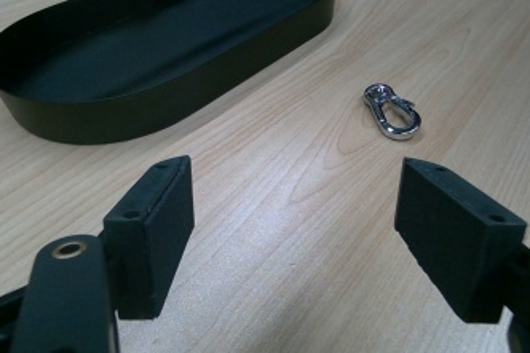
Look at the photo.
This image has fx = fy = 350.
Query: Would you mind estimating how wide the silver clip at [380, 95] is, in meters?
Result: Just about 0.023 m.
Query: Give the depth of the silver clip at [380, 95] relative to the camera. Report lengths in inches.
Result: About 8.7 in from the camera.
